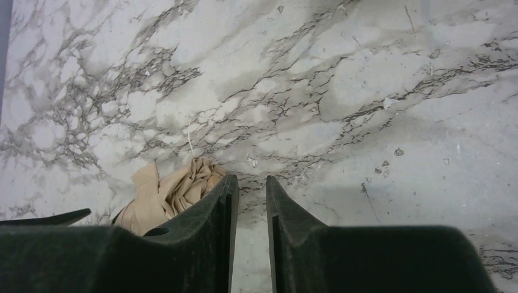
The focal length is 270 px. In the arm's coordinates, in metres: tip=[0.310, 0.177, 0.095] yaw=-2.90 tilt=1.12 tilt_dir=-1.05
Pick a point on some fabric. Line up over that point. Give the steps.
Fabric: pixel (166, 195)
Spot straight below the gripper: (303, 185)
Gap right in the picture ≈ -0.099 m
Gap up in the picture ≈ -0.008 m
Picture right, in the arm's axes = (cos(yaw), sin(yaw)) = (cos(-2.90), sin(-2.90)) = (-0.971, -0.239)
Picture up, in the arm's axes = (-sin(yaw), cos(yaw)) = (0.239, -0.971)
Move = gap right × picture right + gap up × picture up = -0.099 × (-0.971, -0.239) + (-0.008) × (0.239, -0.971) = (0.094, 0.031) m
New position = tip + move = (0.310, 0.177) + (0.094, 0.031) = (0.404, 0.208) m
Length of the move = √(0.094² + 0.031²) = 0.099 m
Lined up before the move (within 0.02 m)? 0.099 ≥ 0.02, so no
